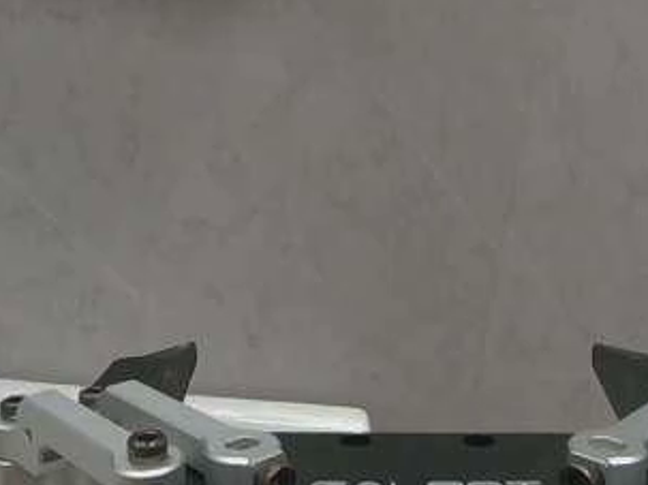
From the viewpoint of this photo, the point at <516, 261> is 54.7 cm away.
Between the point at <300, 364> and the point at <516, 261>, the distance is 15.7 cm.
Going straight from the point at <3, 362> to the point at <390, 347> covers 24.2 cm.
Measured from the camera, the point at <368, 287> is 53.7 cm away.
